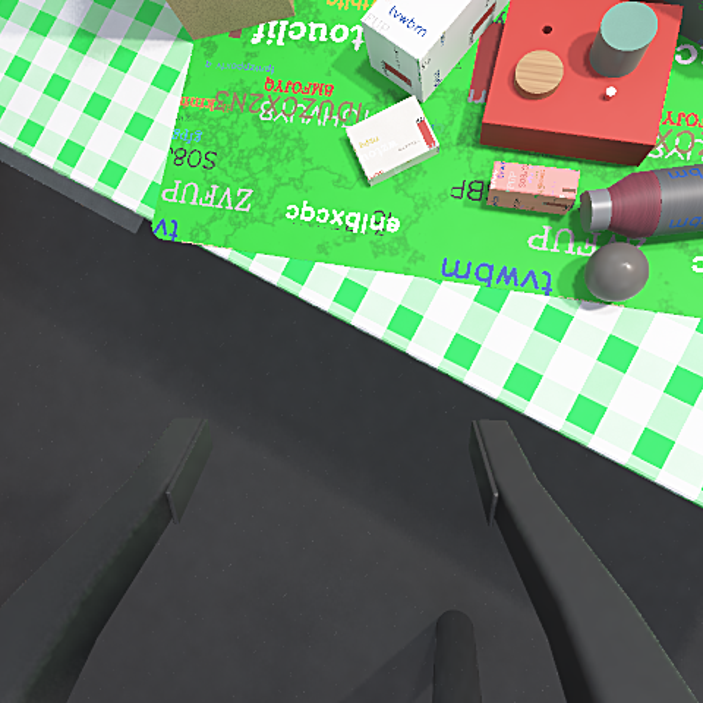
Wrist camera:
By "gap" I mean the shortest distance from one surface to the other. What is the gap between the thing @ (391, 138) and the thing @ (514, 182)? about 0.049 m
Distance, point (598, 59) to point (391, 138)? about 0.159 m
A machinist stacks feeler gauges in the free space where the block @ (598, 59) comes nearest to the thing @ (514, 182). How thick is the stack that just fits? about 0.026 m
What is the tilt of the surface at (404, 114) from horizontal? about 0 degrees
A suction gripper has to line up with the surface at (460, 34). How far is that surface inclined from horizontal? about 90 degrees
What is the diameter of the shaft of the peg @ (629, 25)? about 0.036 m
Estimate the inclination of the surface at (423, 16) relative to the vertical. about 90 degrees
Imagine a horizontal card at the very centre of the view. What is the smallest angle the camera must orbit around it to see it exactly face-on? about 13 degrees
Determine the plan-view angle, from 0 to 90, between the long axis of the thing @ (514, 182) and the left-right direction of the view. about 12 degrees
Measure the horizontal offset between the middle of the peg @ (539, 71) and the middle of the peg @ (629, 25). about 0.057 m
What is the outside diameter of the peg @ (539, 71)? about 0.034 m
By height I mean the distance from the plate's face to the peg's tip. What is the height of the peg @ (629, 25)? about 0.028 m
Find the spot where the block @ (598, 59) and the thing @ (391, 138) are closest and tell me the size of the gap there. about 0.033 m
